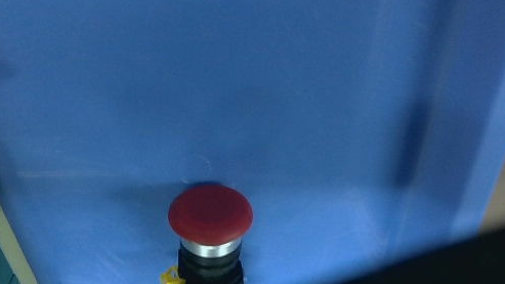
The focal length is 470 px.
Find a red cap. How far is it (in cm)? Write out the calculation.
Location: (210, 213)
Edge pixels: (168, 215), (252, 215)
Span in pixels = 252 - 168 = 84 px
Physical span: about 3.8 cm
Distance = focal length * physical span / span in pixels = 470 * 3.8 / 84 = 21.3 cm
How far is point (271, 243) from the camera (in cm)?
26.1
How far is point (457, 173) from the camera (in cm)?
21.7
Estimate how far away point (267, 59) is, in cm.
20.3
